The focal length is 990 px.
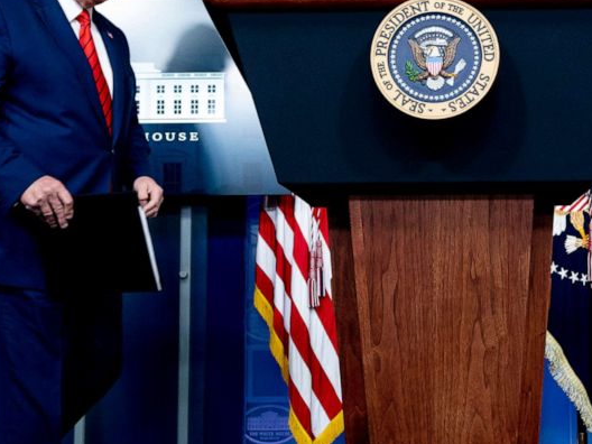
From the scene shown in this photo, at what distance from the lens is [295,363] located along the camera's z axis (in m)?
3.06

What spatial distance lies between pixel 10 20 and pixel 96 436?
1.57 m

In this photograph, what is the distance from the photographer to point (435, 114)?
122 cm

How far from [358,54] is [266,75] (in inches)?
4.8

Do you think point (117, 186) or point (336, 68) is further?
point (117, 186)

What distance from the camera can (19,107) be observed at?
204 cm

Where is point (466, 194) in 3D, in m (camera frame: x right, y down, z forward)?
(0.22, -0.04, 1.29)

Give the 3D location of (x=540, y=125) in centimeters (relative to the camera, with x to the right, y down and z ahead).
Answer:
(31, -12, 127)

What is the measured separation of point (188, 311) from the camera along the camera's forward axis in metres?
3.19

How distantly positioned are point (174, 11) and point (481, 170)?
2.12 meters

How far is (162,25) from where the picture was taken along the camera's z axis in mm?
3194

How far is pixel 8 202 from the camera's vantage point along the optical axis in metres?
1.83

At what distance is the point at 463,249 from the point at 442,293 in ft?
0.21

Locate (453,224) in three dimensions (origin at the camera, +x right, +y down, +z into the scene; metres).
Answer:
(0.20, 0.00, 1.29)

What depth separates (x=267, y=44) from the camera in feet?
4.21

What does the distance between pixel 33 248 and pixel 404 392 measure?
1.00m

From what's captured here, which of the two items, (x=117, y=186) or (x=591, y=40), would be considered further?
(x=117, y=186)

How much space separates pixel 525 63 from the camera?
4.15 feet

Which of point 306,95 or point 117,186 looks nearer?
point 306,95

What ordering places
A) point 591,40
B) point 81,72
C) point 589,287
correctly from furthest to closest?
point 589,287 → point 81,72 → point 591,40

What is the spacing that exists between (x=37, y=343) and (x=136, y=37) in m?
1.46

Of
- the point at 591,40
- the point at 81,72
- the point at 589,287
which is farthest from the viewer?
the point at 589,287

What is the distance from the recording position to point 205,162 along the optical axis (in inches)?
125
